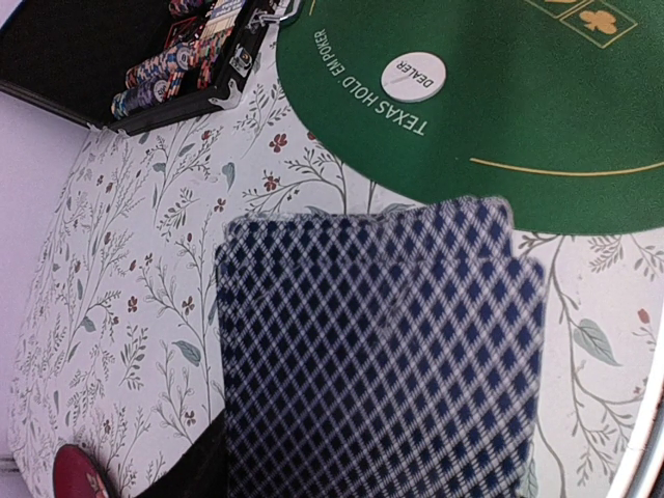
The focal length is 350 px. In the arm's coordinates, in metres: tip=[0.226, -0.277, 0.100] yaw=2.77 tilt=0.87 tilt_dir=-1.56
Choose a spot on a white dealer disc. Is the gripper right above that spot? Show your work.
White dealer disc: at (413, 77)
Spot straight below the gripper: (330, 423)
Gap right in the picture ≈ 0.026 m
Gap up in the picture ≈ 0.206 m
Picture right, in the arm's axes = (cos(yaw), sin(yaw)) = (cos(2.77), sin(2.77)) = (-0.932, 0.363)
Picture up, in the arm's axes = (-sin(yaw), cos(yaw)) = (-0.363, -0.932)
Move = gap right × picture right + gap up × picture up = 0.026 × (-0.932, 0.363) + 0.206 × (-0.363, -0.932) = (-0.099, -0.183) m
Goal = tip + move = (0.226, -0.277) + (-0.099, -0.183) = (0.127, -0.460) m
Length of the move = √((-0.099)² + (-0.183)²) = 0.208 m
Lined up (within 0.02 m)? 0.208 ≥ 0.02, so no
